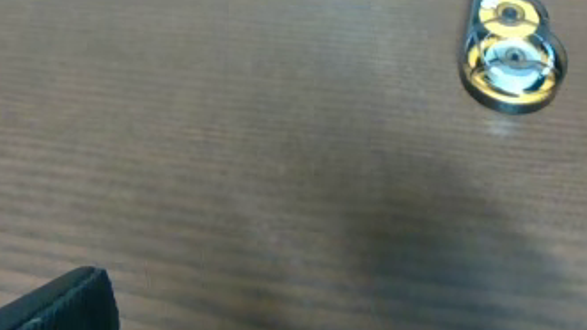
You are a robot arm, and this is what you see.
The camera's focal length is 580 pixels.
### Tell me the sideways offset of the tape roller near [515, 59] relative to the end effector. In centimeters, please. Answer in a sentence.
The sideways correction needed to align the end effector with the tape roller near [515, 59] is 6.3 cm right.

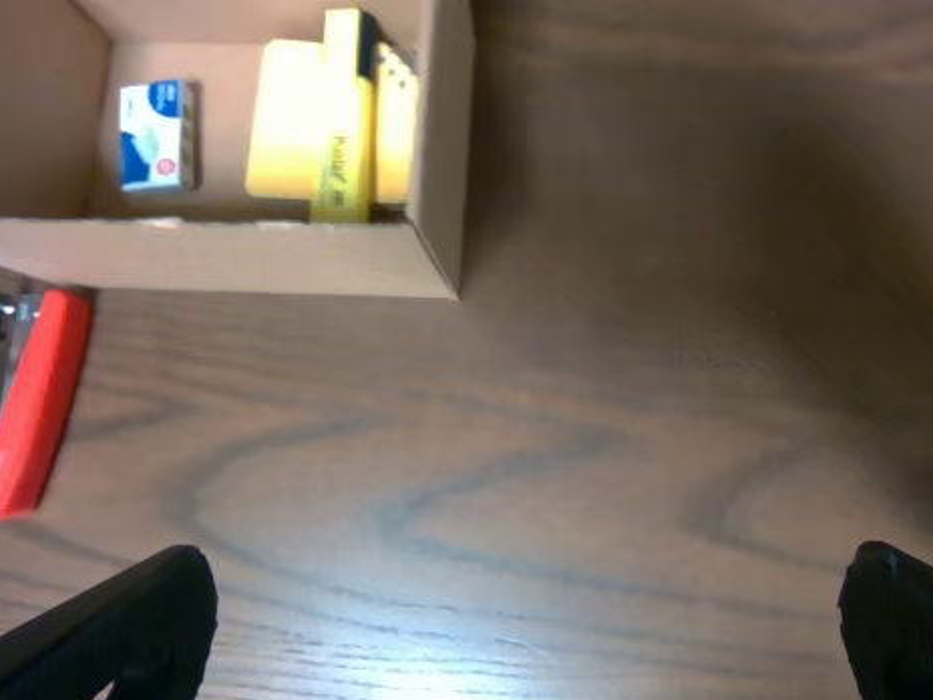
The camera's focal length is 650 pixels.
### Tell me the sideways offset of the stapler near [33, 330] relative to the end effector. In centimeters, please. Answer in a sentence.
The sideways correction needed to align the end effector with the stapler near [33, 330] is 21.8 cm left.

